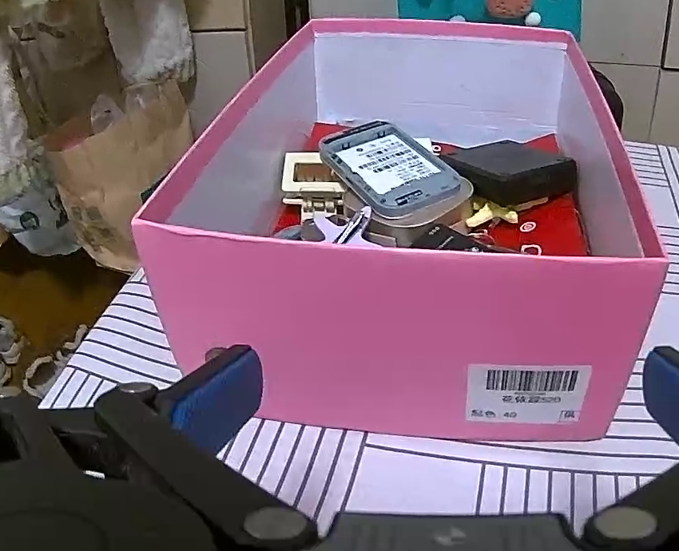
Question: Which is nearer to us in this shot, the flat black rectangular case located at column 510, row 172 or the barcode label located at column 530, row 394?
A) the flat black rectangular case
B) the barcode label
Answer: B

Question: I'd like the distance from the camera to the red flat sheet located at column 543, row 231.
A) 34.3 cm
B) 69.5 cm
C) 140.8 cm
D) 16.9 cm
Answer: A

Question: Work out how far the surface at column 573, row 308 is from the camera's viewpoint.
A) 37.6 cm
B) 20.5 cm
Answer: B

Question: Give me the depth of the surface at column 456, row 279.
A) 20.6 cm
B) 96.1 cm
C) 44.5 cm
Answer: A

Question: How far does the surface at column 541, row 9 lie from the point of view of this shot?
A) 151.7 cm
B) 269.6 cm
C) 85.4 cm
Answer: C

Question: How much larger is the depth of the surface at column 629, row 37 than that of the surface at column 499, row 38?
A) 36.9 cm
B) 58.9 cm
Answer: B

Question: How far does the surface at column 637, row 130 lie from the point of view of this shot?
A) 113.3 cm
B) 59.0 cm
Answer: A

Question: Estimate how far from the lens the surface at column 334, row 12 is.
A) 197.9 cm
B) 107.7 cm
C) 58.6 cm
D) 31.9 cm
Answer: B

